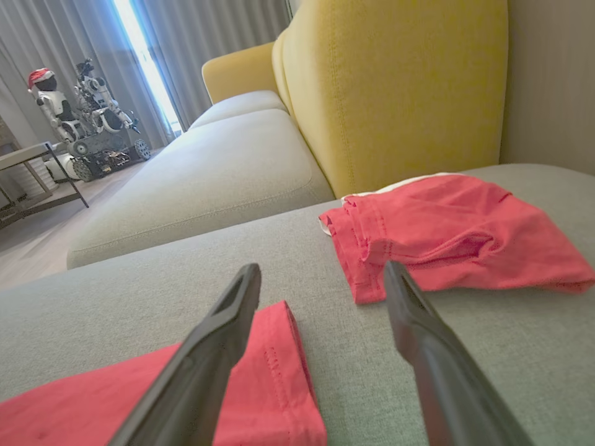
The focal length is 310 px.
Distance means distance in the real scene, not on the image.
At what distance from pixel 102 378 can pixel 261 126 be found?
102.2 centimetres

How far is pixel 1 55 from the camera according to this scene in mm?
3064

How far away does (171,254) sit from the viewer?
0.382 meters

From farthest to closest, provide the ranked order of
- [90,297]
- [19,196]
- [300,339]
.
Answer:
[19,196], [90,297], [300,339]

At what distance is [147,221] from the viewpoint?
61.6cm

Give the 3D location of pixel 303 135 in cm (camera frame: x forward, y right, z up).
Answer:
(108.1, 2.2, 29.9)

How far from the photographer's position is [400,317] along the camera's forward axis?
0.268 ft

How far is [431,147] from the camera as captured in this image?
0.521 meters

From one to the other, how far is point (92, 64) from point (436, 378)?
395.3 cm

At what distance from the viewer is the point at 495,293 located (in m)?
0.199

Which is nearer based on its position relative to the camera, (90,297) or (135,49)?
(90,297)

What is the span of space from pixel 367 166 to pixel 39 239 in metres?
2.119

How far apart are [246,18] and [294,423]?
3.827 metres

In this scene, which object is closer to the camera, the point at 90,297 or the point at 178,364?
the point at 178,364

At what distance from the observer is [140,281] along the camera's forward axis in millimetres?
333

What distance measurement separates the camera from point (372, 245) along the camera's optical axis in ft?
0.683

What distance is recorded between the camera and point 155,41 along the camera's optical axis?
3260 mm

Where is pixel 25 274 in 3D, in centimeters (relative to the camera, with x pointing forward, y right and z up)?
(145.7, -127.3, -24.3)

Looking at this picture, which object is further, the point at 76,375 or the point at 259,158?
the point at 259,158

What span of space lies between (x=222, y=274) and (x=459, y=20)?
479 mm

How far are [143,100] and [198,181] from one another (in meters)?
3.345

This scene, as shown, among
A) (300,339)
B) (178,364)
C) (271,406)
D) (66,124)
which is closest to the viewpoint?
(178,364)

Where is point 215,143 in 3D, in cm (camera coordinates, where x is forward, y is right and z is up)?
(102.8, -26.3, 25.5)
